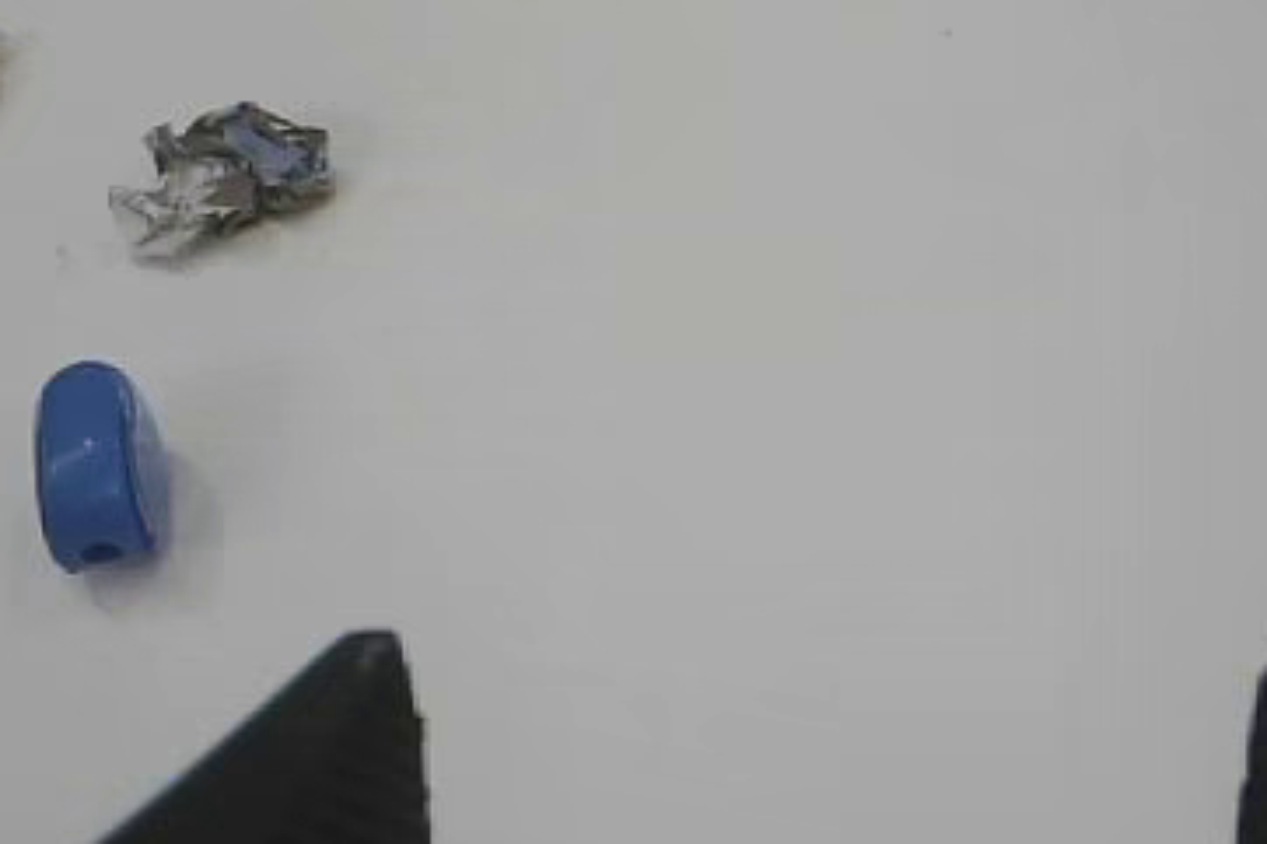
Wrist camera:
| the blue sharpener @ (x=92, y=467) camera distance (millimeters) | 348 |
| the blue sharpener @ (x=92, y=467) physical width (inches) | 1.1 |
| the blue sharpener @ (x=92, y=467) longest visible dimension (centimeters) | 4.3 |
